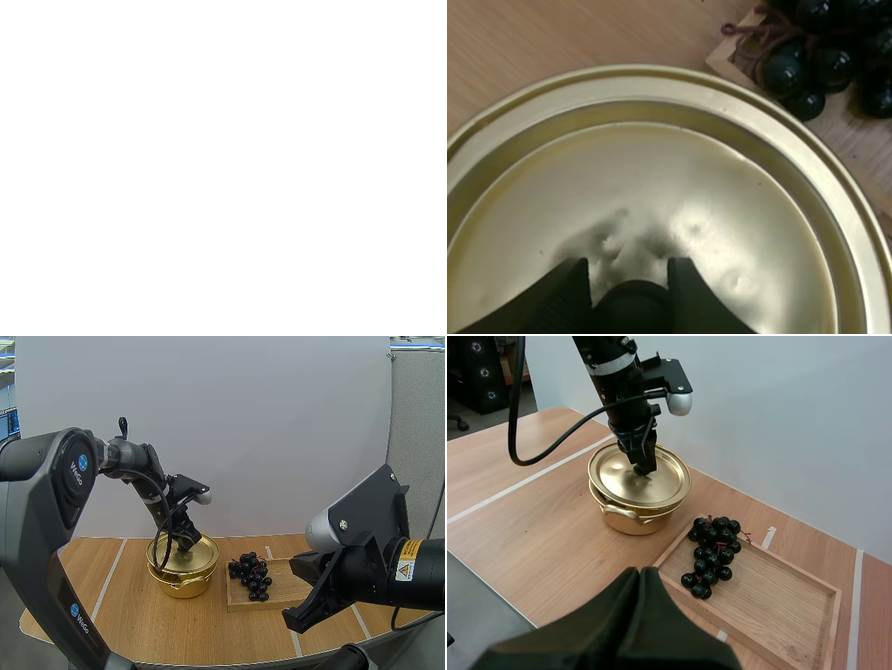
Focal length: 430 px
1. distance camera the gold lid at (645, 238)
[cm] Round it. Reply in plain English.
Measured from the camera, the gold lid at (645, 238) is 15cm away.
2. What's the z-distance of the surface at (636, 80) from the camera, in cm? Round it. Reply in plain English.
The surface at (636, 80) has a depth from the camera of 14cm.
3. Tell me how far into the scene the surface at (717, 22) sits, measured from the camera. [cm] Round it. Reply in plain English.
Measured from the camera, the surface at (717, 22) is 24cm away.
